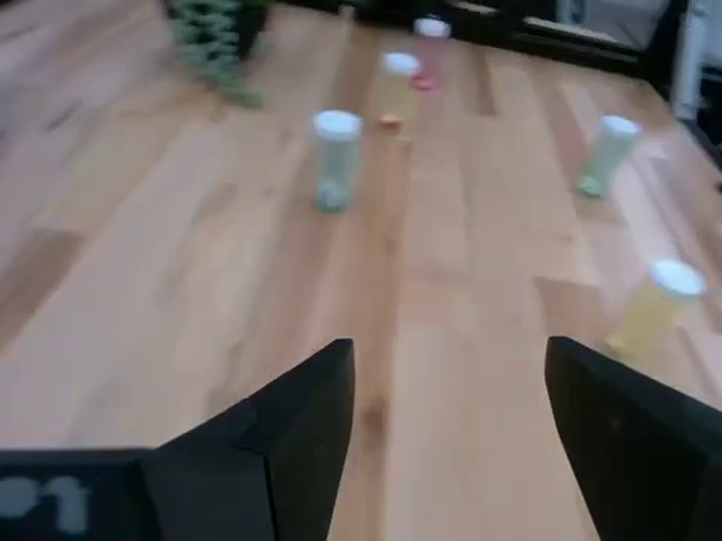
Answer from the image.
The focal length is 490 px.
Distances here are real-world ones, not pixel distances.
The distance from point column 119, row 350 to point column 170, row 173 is 0.15 m.
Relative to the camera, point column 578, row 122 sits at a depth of 0.50 m.
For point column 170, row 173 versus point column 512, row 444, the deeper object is point column 170, row 173.
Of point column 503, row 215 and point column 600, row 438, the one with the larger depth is point column 503, row 215.
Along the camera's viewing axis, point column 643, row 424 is 0.07 m out.
